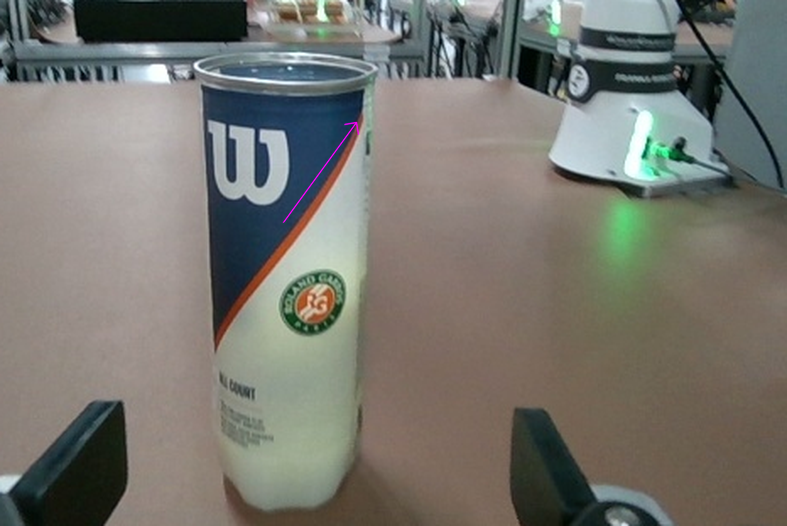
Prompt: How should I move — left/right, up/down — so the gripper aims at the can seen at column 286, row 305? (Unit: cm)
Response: left: 2.0 / up: 0.7

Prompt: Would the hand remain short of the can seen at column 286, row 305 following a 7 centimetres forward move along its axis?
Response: Yes.

